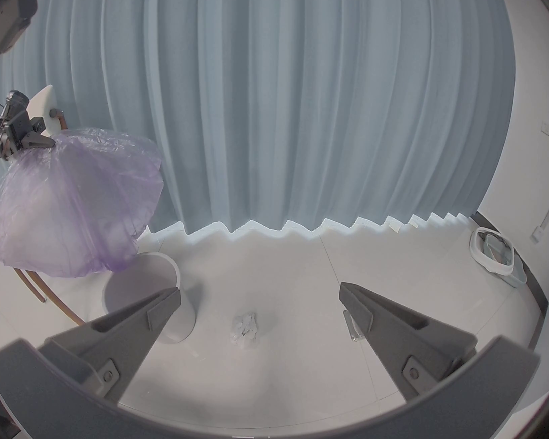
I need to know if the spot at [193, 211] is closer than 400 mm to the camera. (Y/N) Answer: N
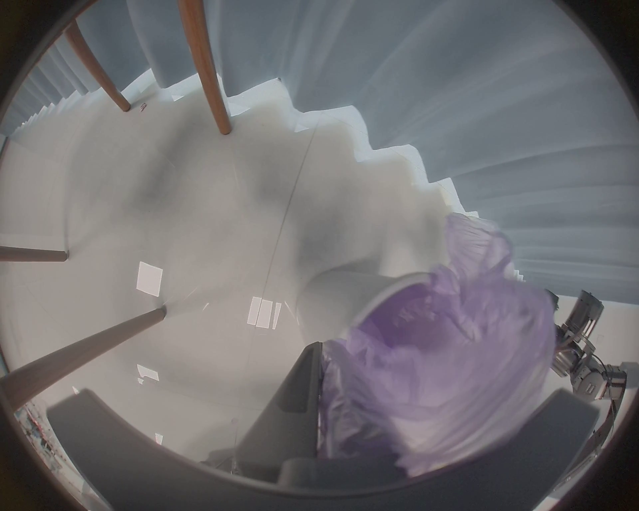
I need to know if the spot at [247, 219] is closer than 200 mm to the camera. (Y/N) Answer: N
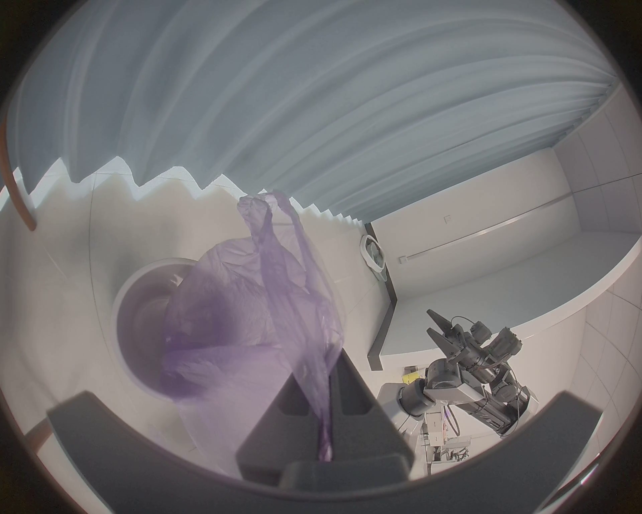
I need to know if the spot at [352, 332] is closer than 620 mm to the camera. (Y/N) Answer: N
